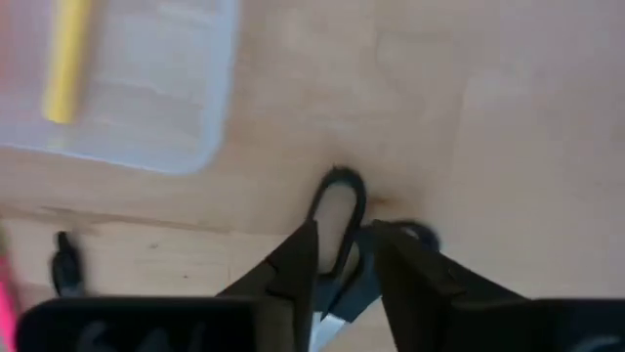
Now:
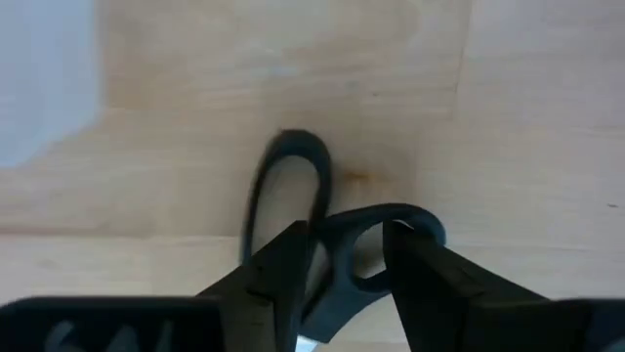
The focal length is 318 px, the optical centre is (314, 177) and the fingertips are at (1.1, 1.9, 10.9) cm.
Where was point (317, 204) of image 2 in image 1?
[354, 218]
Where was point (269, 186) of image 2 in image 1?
[323, 202]
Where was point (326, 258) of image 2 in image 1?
[358, 255]
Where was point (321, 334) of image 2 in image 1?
[348, 314]
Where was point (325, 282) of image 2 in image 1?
[354, 273]
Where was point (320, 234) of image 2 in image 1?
[354, 238]
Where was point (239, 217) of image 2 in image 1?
[300, 223]
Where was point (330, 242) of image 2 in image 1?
[363, 243]
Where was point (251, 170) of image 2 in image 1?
[311, 191]
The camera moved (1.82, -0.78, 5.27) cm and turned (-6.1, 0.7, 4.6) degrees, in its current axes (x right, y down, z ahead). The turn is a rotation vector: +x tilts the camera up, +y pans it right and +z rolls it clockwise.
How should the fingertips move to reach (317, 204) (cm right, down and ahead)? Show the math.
Same point in image 1: (354, 218)
Lens distortion: small
With the camera's turn undone = (354, 218) rotated by (6.1, -0.7, -4.6) degrees = (352, 181)
Shift in x = 352 − 317 = 35 px
Pixels from centre = 352 − 314 = 38 px
Depth = (focal length × move right − pixels from centre × move ahead) / shift = (318 × 1.82 − 38 × 5.27) / 35 = (578.76 − 200.26) / 35 = 378.5 / 35 = 10.8 cm
Right of the camera = (x − centre x) × depth / focal length = (317 − 314) × 10.8 / 318 = 0.1 cm
Down from the camera = (y − centre y) × depth / focal length = (204 − 177) × 10.8 / 318 = 0.9 cm
From the fingertips = (right, down, depth) − fingertips = (0.1, 0.9, 10.8) − (1.1, 1.9, 10.9) = (-1.0, -1.0, -0.1) cm
Between the fingers? yes
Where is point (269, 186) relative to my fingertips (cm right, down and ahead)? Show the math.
Same point in image 1: (323, 202)
Lens distortion: small
With the camera's turn undone = (323, 202) rotated by (6.1, -0.7, -4.6) degrees = (320, 167)
Shift in x = 320 − 269 = 51 px
Pixels from centre = 320 − 314 = 6 px
Depth = (focal length × move right − pixels from centre × move ahead) / shift = (318 × 1.82 − 6 × 5.27) / 51 = (578.76 − 31.62) / 51 = 547.14 / 51 = 10.7 cm
Right of the camera = (x − centre x) × depth / focal length = (269 − 314) × 10.7 / 318 = -1.5 cm
Down from the camera = (y − centre y) × depth / focal length = (186 − 177) × 10.7 / 318 = 0.3 cm
From the fingertips = (right, down, depth) − fingertips = (-1.5, 0.3, 10.7) − (1.1, 1.9, 10.9) = (-2.6, -1.6, -0.2) cm
Between the fingers? maybe
